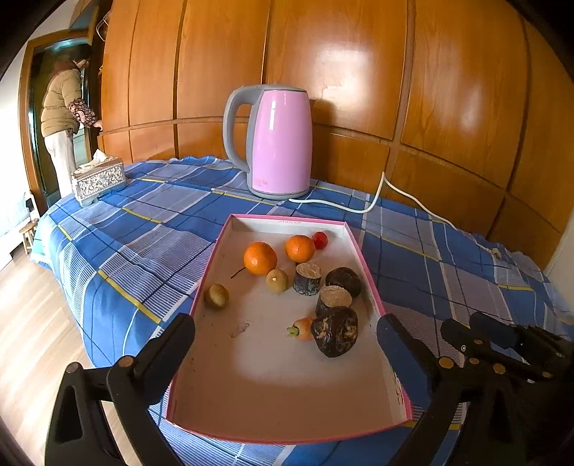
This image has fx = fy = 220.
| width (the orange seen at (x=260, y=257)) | 3.8 cm |
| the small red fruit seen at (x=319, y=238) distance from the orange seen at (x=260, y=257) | 10.5 cm |
